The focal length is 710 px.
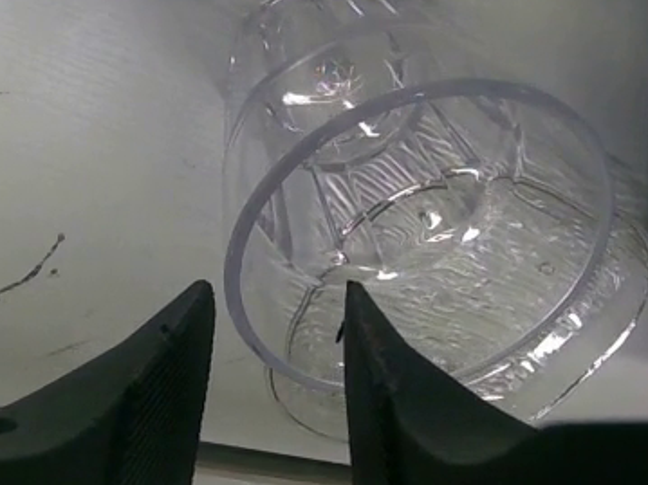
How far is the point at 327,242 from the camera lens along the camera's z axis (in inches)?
10.08

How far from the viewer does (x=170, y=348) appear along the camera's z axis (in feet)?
0.34

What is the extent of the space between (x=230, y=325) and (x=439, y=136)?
0.349 ft

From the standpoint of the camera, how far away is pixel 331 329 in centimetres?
28.3

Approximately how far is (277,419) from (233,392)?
2.9 centimetres

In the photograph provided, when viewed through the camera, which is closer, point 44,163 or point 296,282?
point 44,163

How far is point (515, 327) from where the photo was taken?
1.019ft

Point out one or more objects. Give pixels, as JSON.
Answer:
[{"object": "clear plate", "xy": [583, 312]}]

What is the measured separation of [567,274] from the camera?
296 millimetres

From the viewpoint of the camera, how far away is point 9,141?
0.674 feet

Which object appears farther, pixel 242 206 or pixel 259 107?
pixel 242 206

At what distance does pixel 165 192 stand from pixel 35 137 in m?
0.04

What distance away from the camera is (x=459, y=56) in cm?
22.0

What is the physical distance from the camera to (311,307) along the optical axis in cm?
27.4

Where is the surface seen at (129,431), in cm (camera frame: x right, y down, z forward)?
(-2.1, 2.0, 7.7)

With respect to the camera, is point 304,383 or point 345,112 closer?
point 345,112

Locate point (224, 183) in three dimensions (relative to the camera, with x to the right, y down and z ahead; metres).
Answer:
(-0.033, -0.020, 0.231)

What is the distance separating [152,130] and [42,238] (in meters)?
0.06
